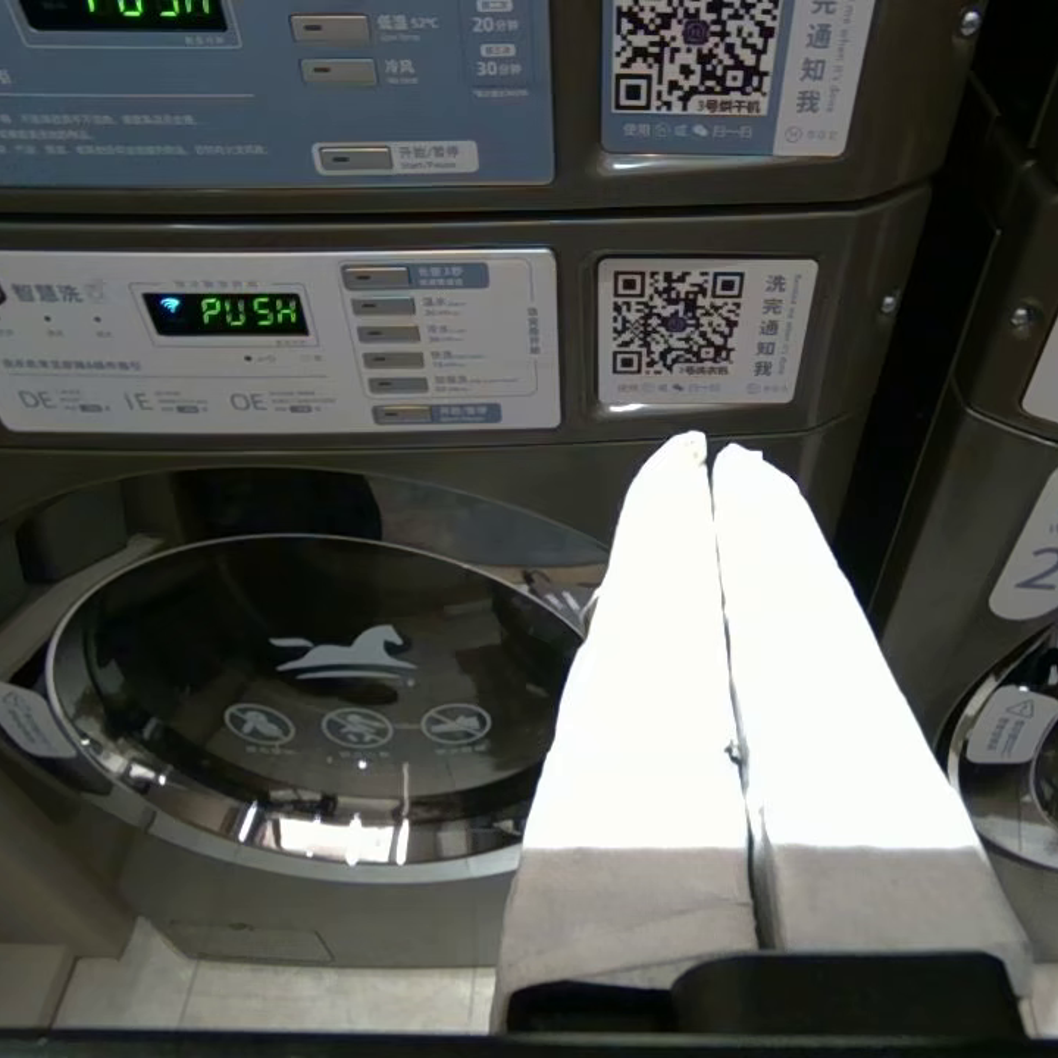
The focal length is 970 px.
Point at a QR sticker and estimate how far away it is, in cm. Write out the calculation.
Pixel: (695, 46)
Endpoints: (612, 58), (775, 58)
Apparent span = 775 - 612 = 163 px
True span ≈ 6.3 cm
Distance from the camera = focal length * true span / apparent span = 970 * 6.3 / 163 = 37.5 cm
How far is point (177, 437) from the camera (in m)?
0.496
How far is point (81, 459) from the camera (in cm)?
51.1
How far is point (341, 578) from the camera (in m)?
0.623
